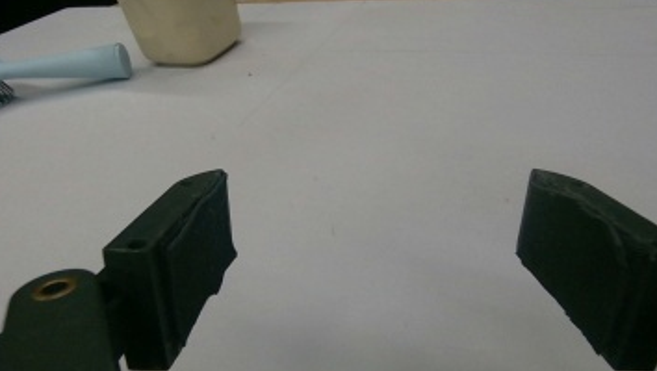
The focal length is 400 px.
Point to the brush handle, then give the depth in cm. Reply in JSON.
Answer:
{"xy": [64, 63], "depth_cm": 35.7}

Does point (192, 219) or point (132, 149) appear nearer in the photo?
point (192, 219)

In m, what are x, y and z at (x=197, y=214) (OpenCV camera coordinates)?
(-0.025, 0.006, 0.080)

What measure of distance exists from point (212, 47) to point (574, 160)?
1.009 ft

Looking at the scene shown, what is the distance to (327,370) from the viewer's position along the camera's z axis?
0.455ft

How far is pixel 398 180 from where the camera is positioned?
20.9 centimetres

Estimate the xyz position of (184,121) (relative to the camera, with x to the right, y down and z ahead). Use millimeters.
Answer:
(-103, -46, 293)

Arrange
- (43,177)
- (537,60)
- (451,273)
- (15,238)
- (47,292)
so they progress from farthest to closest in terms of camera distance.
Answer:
(537,60) > (43,177) > (15,238) > (451,273) > (47,292)

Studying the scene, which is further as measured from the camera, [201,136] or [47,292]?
[201,136]

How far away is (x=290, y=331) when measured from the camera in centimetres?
15.2

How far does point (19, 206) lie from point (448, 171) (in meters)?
0.25

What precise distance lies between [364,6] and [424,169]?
30.4 cm

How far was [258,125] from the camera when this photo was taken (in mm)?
274

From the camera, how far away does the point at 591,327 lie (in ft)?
0.25

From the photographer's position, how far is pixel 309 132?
10.11 inches

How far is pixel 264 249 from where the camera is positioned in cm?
18.6

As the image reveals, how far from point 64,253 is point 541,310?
0.712ft

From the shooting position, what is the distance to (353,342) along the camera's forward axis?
0.14 metres
